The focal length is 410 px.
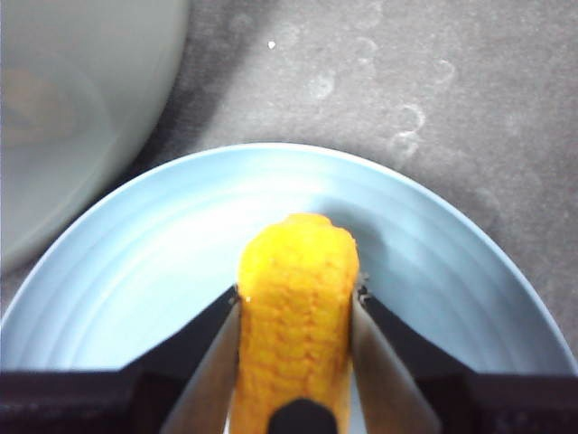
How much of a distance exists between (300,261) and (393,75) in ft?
0.33

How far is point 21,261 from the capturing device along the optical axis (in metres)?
0.16

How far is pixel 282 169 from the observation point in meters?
0.15

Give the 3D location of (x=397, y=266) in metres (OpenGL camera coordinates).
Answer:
(0.036, -0.018, -0.144)

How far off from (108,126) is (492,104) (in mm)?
144

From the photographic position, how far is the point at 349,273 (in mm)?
120

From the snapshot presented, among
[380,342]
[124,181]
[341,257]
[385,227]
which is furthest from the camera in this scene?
[124,181]

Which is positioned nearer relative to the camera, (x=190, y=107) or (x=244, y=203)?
(x=244, y=203)

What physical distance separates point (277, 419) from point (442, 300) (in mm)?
72

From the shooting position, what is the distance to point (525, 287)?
117 millimetres

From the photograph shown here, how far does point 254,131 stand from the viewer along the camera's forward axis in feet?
0.59

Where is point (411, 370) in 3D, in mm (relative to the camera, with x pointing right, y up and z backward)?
(23, -31, -82)

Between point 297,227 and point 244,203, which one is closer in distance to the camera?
point 297,227

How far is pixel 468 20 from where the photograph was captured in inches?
6.72

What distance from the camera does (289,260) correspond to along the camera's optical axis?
0.12 m

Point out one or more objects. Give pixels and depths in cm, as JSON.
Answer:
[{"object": "corn", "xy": [296, 306], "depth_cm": 11.2}, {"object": "plate", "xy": [135, 261], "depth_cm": 16.5}]

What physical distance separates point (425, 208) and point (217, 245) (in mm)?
81

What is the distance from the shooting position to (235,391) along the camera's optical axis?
114 mm
